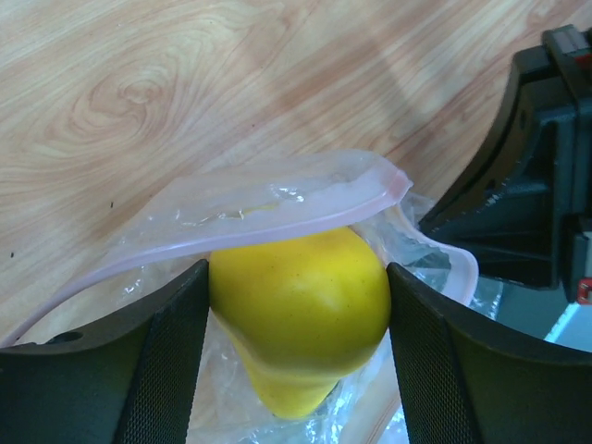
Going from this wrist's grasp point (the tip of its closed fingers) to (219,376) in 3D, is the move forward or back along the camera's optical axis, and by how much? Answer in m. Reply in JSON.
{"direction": "forward", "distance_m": 0.029}

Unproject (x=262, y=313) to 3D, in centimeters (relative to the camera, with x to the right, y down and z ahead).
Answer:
(-1.3, 2.8, 11.5)

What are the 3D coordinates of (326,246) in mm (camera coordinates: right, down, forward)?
(9, 8, 125)

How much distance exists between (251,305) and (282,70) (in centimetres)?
12.6

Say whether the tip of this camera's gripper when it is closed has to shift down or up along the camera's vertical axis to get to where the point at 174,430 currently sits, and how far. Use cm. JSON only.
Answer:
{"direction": "down", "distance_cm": 3.9}

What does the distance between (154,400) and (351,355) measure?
2.34 inches

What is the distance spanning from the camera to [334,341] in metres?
0.11

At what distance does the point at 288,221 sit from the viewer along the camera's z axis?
135 mm

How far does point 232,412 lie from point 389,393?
99mm

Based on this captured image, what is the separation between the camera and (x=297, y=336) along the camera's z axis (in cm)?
11.3

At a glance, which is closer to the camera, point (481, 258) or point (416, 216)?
point (481, 258)

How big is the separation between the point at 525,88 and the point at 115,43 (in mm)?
165

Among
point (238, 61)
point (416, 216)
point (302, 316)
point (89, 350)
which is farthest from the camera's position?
point (416, 216)

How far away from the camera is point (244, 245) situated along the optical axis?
126mm

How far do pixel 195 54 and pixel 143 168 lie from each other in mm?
59

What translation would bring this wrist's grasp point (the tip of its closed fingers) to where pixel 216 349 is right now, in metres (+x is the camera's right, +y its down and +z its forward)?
(-0.041, 0.041, 0.028)

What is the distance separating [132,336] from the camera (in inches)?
3.07

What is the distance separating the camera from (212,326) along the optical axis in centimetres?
17.6

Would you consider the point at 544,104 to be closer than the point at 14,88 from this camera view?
Yes

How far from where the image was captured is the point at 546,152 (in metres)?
0.13

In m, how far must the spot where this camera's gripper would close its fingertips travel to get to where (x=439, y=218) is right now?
0.08

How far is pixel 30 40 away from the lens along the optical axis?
14.3 cm

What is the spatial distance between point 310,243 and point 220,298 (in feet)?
0.12

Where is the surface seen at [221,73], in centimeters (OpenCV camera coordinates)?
(-3.9, -7.3, 17.3)

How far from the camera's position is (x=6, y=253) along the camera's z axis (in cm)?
14.2

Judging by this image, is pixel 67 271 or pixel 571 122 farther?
pixel 67 271

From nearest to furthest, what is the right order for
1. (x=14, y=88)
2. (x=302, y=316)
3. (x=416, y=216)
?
(x=302, y=316)
(x=14, y=88)
(x=416, y=216)
